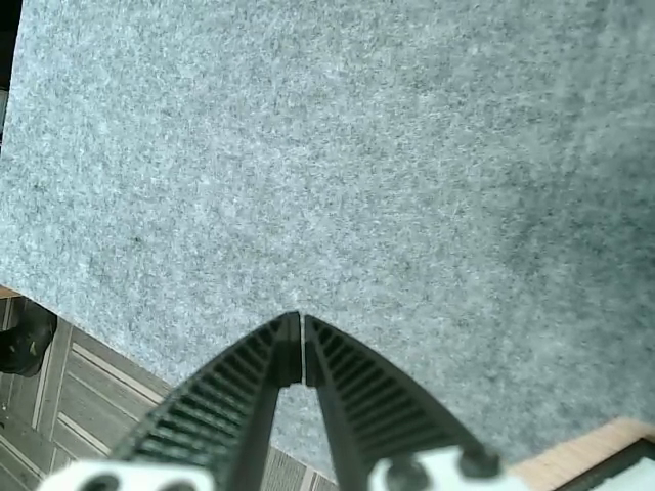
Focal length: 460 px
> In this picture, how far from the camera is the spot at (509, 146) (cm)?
Approximately 20 cm.
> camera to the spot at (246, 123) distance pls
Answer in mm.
I'd say 256 mm.
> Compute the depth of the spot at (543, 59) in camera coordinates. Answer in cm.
Close to 19 cm.
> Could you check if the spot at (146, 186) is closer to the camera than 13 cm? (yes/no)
no
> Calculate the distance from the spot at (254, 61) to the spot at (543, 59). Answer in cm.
Straight line: 14 cm.
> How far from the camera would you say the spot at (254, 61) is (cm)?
The spot at (254, 61) sits about 25 cm away.
